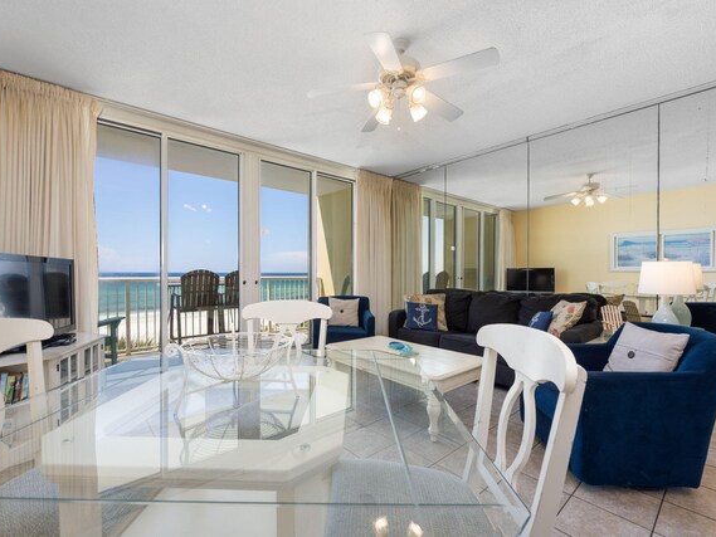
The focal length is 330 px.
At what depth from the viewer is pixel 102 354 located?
2.35 meters

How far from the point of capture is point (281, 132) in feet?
11.0

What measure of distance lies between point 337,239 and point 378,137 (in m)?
1.63

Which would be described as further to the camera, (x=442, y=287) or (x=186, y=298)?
(x=442, y=287)

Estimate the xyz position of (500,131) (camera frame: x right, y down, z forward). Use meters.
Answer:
(1.45, -1.41, 3.45)

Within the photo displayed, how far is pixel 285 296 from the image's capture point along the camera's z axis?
14.5 feet

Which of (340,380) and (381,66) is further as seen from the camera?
(381,66)

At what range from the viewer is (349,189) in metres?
4.82

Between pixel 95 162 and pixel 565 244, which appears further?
pixel 565 244

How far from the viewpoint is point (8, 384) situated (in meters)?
1.69

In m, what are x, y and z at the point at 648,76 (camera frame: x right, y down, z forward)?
(2.11, -1.40, 2.50)

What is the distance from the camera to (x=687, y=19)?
192 centimetres

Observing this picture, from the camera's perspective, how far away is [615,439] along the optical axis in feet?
5.31

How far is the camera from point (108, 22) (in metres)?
1.81

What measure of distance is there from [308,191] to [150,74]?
2.19 meters

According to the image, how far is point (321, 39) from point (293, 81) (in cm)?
51

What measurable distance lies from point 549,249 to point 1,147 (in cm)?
494

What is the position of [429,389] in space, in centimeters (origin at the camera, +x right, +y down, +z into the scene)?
(30, 51, 142)

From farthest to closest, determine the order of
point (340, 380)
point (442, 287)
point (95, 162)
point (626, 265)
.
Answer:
point (442, 287)
point (626, 265)
point (95, 162)
point (340, 380)

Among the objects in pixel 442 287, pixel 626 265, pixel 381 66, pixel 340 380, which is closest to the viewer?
pixel 340 380

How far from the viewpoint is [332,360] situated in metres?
2.02

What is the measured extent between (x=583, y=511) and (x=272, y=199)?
3.69 metres

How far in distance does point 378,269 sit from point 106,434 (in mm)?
4024
